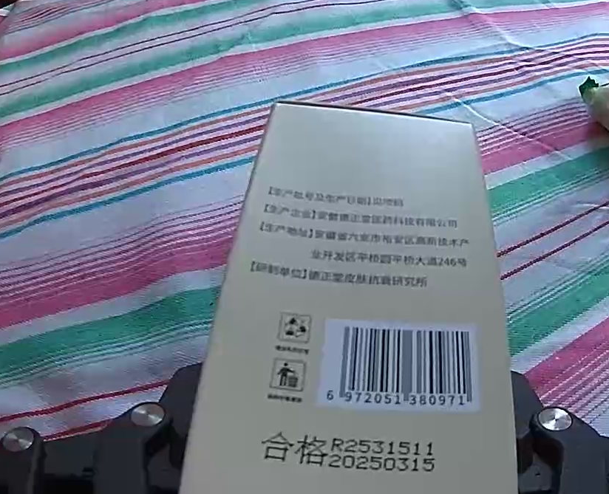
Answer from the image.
Depth estimate for the spot at pixel (122,462), please. -> approximately 2.9 inches
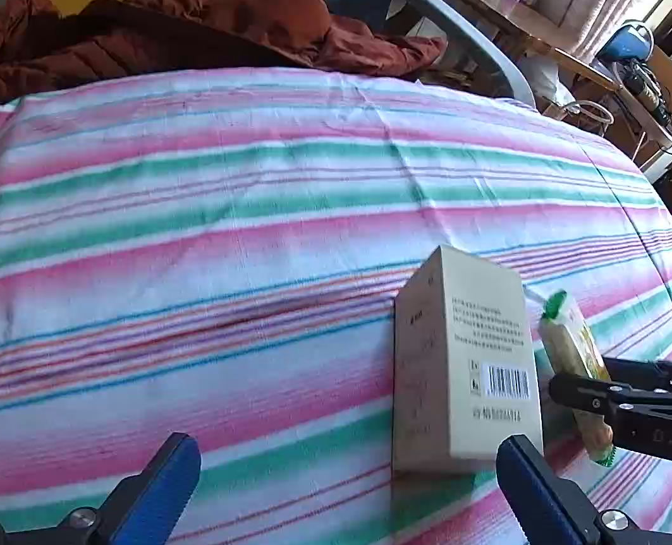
Depth estimate for the spot at pixel (160,238), please. -> approximately 7.6 inches
